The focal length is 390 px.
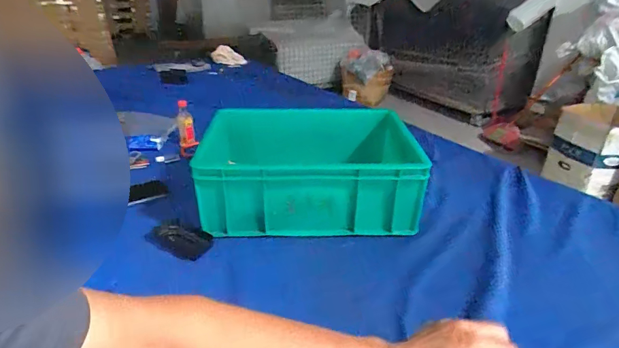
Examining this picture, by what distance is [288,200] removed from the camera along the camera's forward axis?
672 millimetres

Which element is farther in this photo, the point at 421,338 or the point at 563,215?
the point at 563,215

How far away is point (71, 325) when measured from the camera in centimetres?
25.6

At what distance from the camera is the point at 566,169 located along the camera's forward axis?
2020 millimetres

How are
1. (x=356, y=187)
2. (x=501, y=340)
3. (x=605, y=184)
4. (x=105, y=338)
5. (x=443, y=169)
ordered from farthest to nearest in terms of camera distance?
(x=605, y=184) → (x=443, y=169) → (x=356, y=187) → (x=501, y=340) → (x=105, y=338)

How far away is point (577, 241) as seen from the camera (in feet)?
2.29

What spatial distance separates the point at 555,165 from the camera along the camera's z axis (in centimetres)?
206.6

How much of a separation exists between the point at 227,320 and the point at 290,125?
2.119 feet

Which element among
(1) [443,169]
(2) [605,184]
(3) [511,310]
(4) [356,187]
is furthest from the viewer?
(2) [605,184]

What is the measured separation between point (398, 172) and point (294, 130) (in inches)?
14.97

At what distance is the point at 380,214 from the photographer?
691 millimetres

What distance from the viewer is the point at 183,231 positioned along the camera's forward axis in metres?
0.68

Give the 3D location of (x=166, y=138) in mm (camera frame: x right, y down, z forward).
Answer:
(-376, -94, 1030)

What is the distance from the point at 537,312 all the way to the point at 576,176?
1.74 m

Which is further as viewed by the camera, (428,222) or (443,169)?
(443,169)

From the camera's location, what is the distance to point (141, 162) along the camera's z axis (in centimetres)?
91.3

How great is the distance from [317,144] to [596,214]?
612mm

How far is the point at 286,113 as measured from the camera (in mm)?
925

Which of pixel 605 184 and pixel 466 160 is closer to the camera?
pixel 466 160

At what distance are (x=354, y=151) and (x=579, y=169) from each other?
1580mm

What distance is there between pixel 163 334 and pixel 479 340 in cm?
29.1

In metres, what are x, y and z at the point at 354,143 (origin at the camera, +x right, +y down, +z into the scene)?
(0.113, -0.077, 0.981)

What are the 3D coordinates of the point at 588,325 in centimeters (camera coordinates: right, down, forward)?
(38.5, 20.9, 54.1)
